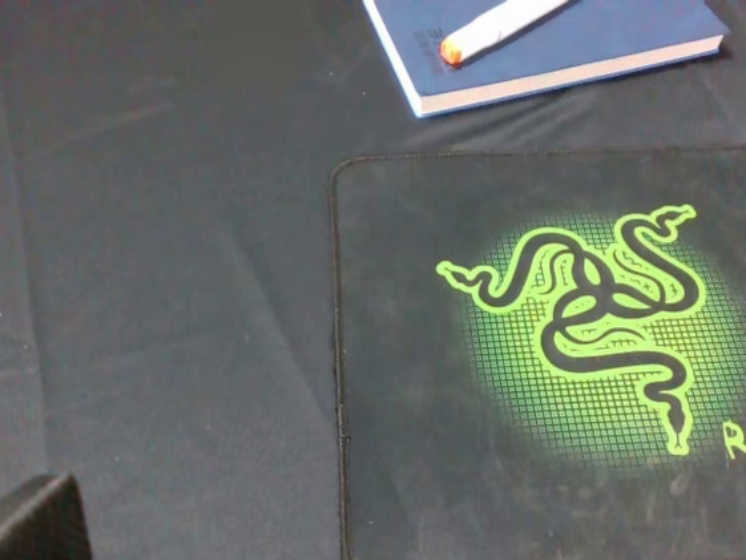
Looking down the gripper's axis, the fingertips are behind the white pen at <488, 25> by 420 millimeters.
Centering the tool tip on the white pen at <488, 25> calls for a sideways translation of 58 millimeters to the right.
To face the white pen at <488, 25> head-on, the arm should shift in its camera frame up.
